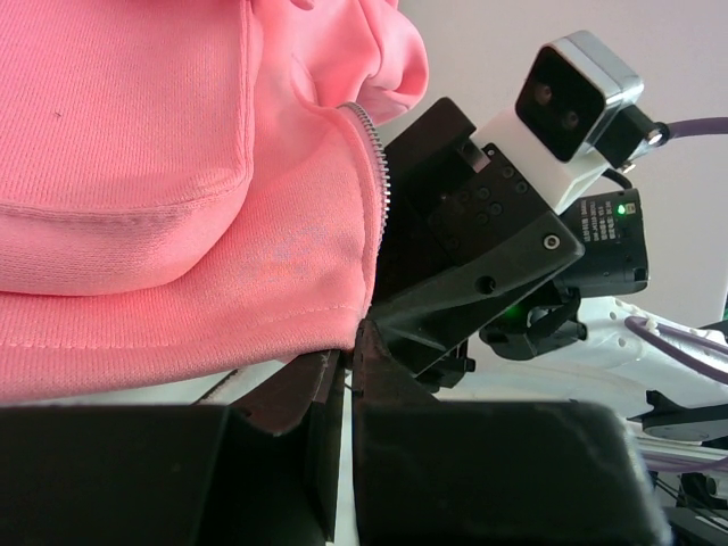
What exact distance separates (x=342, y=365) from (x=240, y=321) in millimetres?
45

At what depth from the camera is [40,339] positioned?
111 mm

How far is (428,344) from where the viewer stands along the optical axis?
0.683 ft

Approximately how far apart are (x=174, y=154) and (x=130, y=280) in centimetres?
4.8

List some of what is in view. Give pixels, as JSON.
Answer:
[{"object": "zipper teeth", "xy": [385, 183]}]

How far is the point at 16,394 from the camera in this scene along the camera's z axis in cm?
10.5

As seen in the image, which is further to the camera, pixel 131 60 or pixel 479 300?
pixel 479 300

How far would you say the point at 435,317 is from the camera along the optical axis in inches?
8.10

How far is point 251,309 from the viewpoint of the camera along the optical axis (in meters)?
0.134

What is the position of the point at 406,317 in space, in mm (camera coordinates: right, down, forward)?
(17, 17, 191)

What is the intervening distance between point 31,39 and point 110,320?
0.096 m

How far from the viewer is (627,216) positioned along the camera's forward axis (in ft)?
0.839

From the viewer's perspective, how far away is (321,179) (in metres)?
0.161

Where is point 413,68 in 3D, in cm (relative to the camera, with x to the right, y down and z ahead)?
(4.7, -21.4, 44.9)

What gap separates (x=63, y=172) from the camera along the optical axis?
4.95 inches

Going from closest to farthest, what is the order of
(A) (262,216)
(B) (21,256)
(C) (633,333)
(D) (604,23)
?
(B) (21,256), (A) (262,216), (C) (633,333), (D) (604,23)

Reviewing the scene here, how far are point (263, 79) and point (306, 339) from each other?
0.412 feet

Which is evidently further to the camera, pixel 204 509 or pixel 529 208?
pixel 529 208
